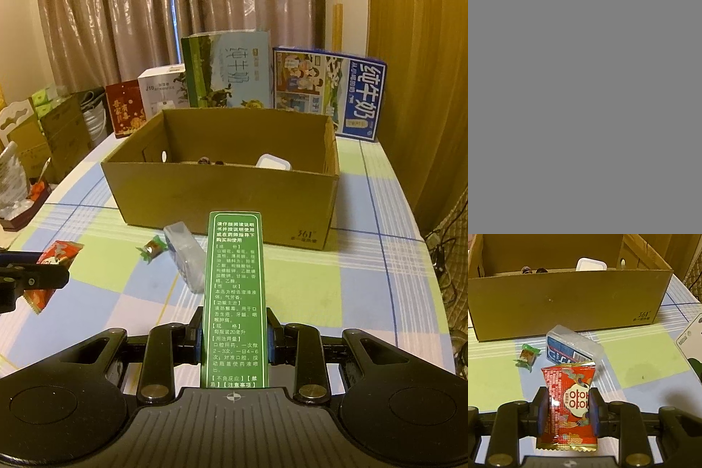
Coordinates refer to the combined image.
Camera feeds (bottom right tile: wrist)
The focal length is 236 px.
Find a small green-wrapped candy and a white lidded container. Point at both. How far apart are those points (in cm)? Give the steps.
Small green-wrapped candy: at (527, 356), depth ~ 36.6 cm
White lidded container: at (591, 264), depth ~ 49.8 cm
Offset in the image plane ~ 22.0 cm
Depth offset = 49.8 - 36.6 = 13.2 cm
Total distance = sqrt(offset in the image plane**2 + depth offset**2) = sqrt(22.0**2 + 13.2**2) = 25.7 cm
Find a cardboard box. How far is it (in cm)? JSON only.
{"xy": [563, 305], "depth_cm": 37.1}
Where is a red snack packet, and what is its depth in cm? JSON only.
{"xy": [568, 403], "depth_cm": 15.1}
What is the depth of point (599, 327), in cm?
43.3
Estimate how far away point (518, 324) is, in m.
0.380
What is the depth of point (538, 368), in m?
0.369
